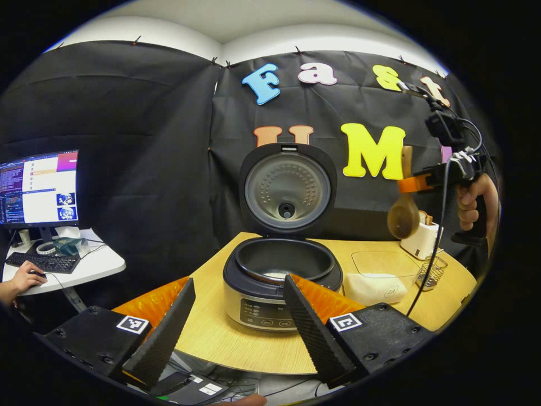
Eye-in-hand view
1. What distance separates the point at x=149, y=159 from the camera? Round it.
approximately 66 centimeters
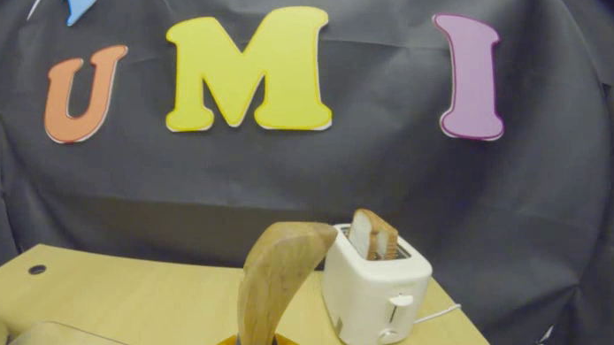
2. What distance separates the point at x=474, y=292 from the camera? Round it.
approximately 58 centimeters
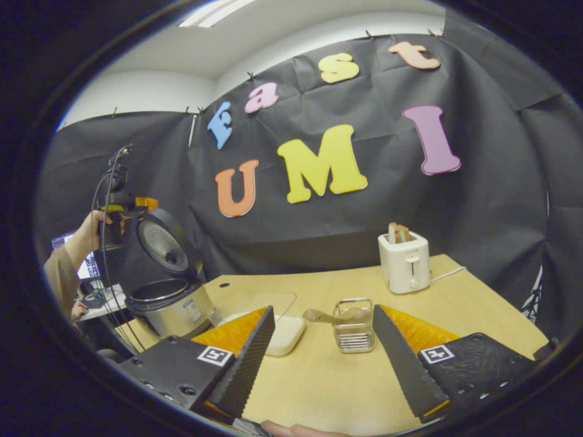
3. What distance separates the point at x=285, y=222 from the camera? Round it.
approximately 89 centimeters
